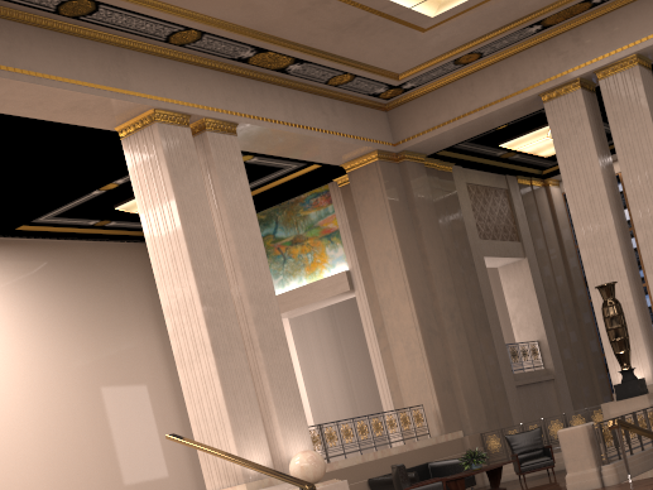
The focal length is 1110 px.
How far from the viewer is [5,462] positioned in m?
18.8

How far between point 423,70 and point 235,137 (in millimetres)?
4170

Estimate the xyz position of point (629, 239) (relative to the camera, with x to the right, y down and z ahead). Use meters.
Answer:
(5.21, -0.10, 19.23)

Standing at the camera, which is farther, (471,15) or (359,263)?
(359,263)

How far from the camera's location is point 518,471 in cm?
1799

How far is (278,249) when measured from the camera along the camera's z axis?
74.8ft

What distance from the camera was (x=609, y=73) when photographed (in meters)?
19.0

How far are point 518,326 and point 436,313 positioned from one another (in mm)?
4822

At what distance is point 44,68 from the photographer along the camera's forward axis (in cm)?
1431

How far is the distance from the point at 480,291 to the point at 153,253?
28.1 feet

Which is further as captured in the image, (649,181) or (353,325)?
(353,325)

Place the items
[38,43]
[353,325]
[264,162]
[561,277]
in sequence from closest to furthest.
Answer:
1. [38,43]
2. [264,162]
3. [561,277]
4. [353,325]

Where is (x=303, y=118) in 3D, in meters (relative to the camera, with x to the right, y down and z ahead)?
(-0.35, -2.01, 18.80)

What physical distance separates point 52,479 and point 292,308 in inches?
229

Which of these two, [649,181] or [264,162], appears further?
[264,162]

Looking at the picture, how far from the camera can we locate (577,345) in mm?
25681

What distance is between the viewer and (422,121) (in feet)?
68.0

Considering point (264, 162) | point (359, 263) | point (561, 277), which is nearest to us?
point (264, 162)

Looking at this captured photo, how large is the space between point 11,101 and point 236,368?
4444 mm

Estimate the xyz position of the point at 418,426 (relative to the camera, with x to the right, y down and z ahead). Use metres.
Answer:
(1.67, 3.26, 19.98)

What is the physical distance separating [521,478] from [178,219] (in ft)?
26.2

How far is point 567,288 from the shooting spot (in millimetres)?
26125

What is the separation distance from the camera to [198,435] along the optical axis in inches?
606
